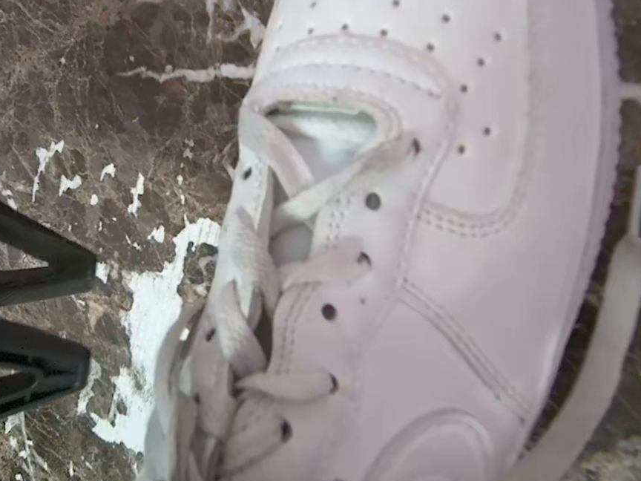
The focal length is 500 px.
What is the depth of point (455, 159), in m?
0.110
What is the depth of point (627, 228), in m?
0.141
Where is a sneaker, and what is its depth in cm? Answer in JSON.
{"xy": [366, 356], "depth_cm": 10.8}
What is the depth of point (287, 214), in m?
0.116
